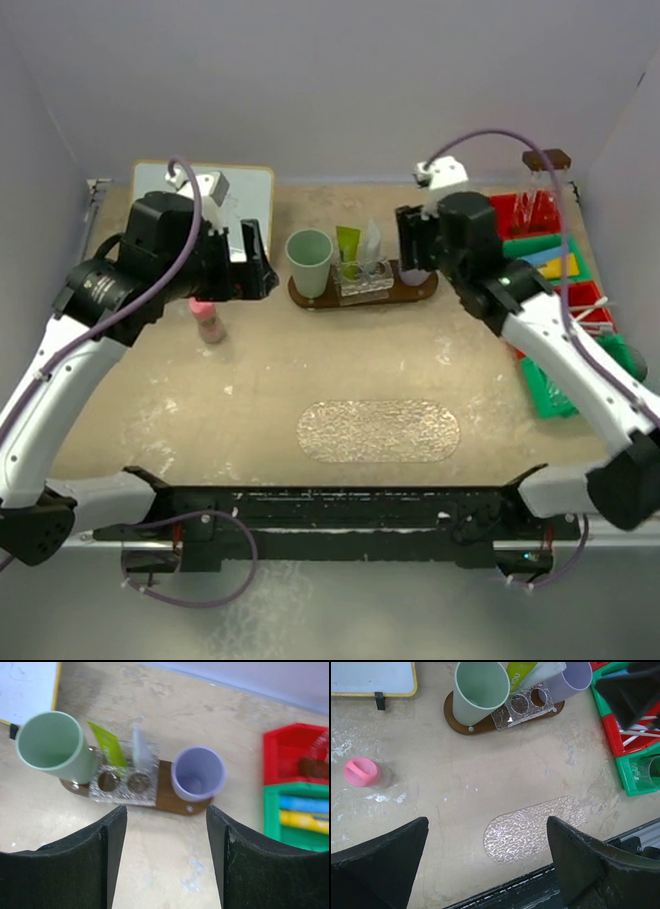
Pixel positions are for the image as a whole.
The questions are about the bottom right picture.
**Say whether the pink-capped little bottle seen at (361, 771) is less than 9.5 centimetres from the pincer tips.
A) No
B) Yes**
A)

